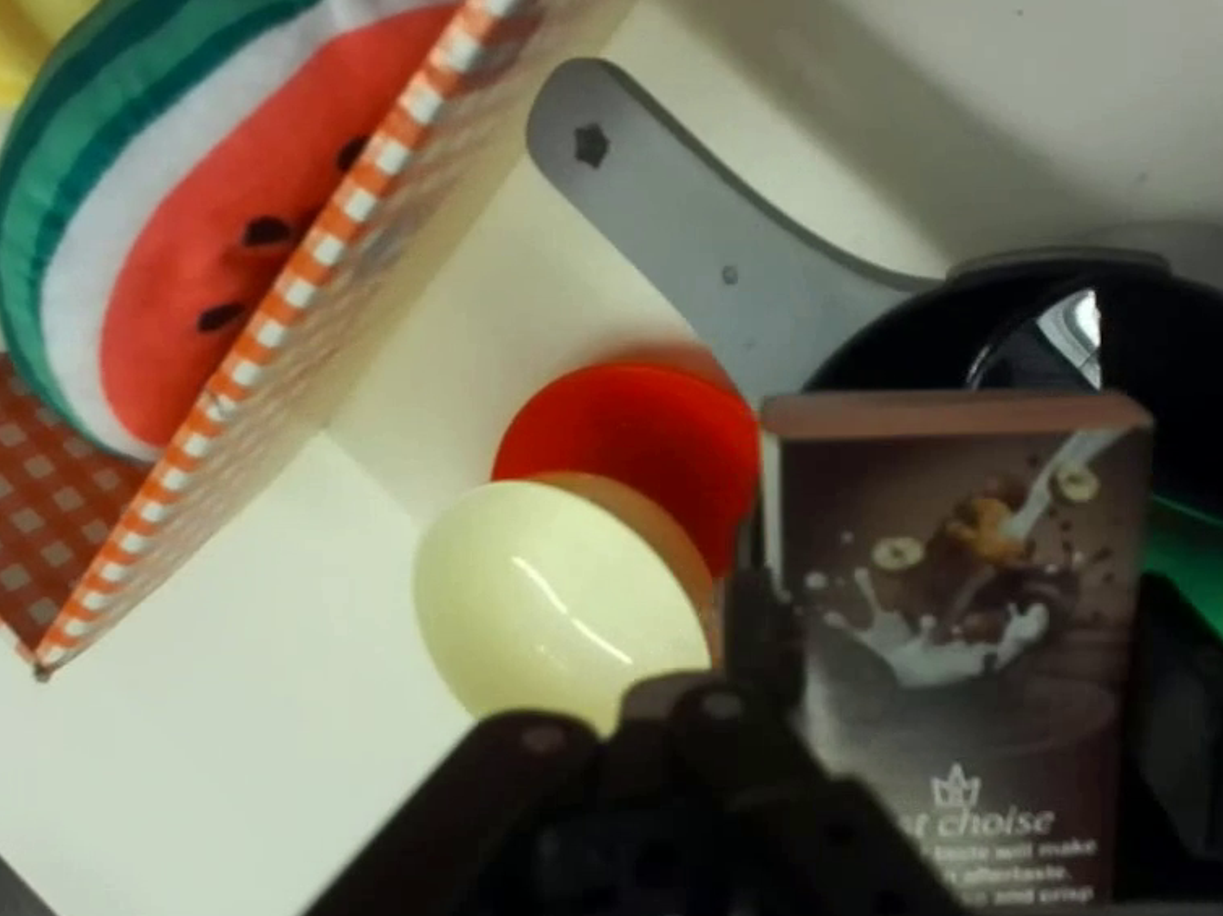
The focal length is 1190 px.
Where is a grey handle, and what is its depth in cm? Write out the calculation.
Location: (727, 245)
Endpoints: (527, 127), (844, 342)
Span in pixels = sqrt((844 - 527)^2 + (342 - 127)^2) = 383 px
Actual span: about 6.8 cm
Depth = focal length * actual span / span in pixels = 1190 * 6.8 / 383 = 21.1 cm
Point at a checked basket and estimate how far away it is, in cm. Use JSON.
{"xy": [258, 333], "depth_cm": 20.0}
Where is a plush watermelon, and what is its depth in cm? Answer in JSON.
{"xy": [242, 193], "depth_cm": 19.6}
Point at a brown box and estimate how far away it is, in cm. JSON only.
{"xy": [957, 550], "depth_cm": 14.8}
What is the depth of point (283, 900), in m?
0.413
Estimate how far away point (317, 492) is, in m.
0.342
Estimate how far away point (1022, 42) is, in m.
0.239
